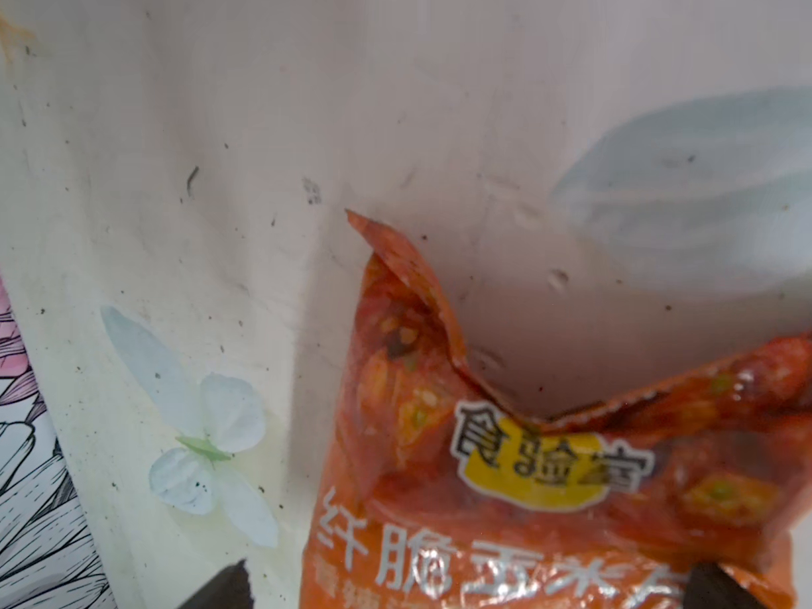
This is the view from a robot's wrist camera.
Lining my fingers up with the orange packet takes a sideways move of 9 millimetres to the right.
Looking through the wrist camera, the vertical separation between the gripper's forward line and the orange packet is 13 millimetres up.
